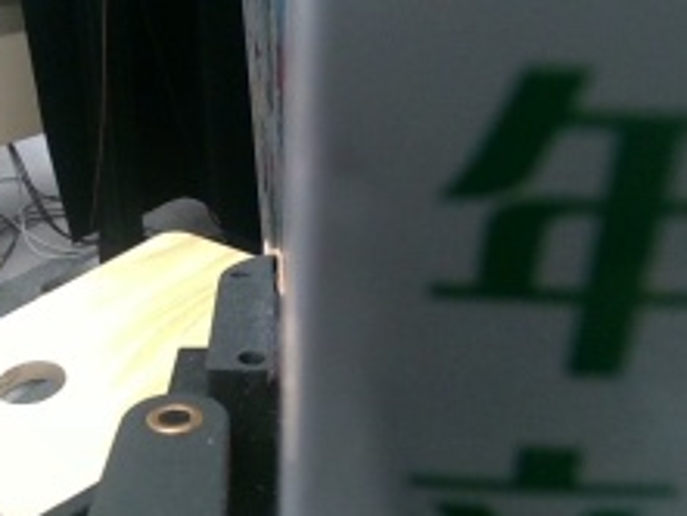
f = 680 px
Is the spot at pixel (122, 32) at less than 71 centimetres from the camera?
no
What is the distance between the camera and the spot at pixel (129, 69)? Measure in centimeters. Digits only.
146
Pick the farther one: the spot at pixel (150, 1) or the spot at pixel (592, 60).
spot at pixel (150, 1)
